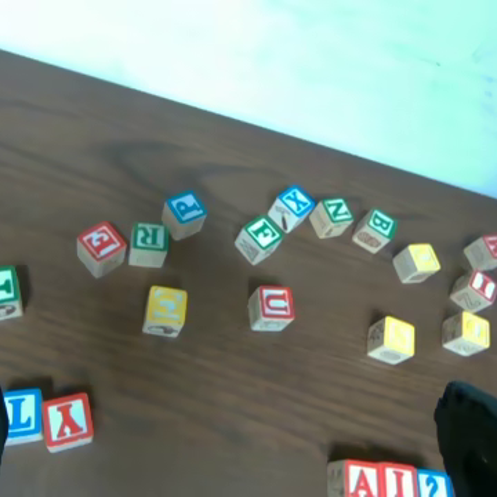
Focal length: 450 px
Relative to the fingertips, the closer of the yellow cube at (167, 298) and the yellow block at (398, 329) is the yellow cube.
